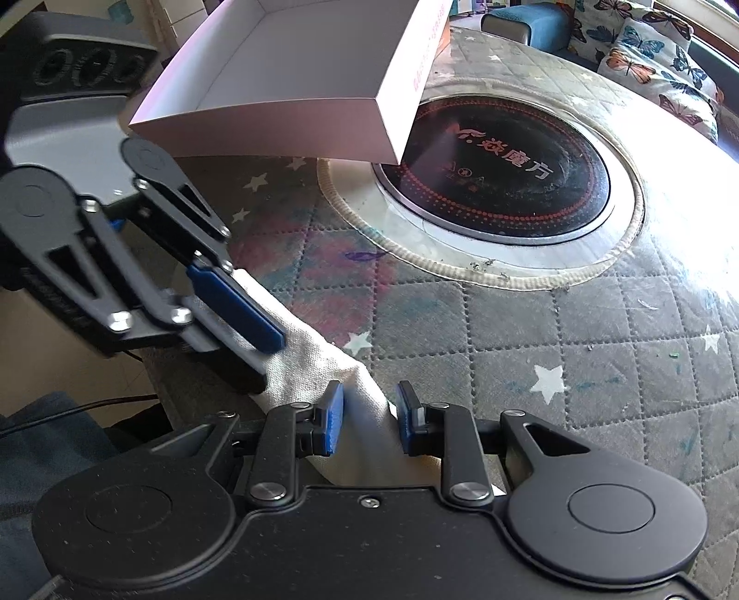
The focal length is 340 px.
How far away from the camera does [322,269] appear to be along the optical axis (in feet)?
0.78

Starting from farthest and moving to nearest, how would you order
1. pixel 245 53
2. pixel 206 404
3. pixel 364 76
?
pixel 245 53, pixel 364 76, pixel 206 404

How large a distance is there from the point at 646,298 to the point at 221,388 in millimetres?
301

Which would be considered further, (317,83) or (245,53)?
(245,53)

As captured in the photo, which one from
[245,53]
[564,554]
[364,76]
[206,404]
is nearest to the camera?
[564,554]

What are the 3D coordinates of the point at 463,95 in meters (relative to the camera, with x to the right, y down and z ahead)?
(0.113, -0.254, 0.346)

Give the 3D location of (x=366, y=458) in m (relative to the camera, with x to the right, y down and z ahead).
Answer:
(-0.002, 0.067, 0.141)

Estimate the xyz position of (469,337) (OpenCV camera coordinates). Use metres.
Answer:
(0.059, 0.019, 0.197)

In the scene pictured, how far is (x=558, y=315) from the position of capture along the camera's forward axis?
7.65 inches

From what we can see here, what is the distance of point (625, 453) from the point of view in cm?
14.3

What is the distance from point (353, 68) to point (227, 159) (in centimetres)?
17.6

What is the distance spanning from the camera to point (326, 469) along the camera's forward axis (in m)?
0.15

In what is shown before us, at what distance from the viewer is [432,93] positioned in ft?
1.16

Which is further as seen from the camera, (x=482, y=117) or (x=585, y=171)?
(x=482, y=117)

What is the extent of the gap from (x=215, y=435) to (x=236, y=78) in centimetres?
47.3

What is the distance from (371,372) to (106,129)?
20.9 cm

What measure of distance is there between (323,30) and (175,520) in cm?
51.2

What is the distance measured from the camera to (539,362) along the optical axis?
0.597 feet

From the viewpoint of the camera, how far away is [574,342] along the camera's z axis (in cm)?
18.4

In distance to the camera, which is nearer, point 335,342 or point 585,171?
point 335,342

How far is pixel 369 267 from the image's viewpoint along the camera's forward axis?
23.3 centimetres

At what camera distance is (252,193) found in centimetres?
29.5

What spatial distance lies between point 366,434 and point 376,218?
0.17 meters
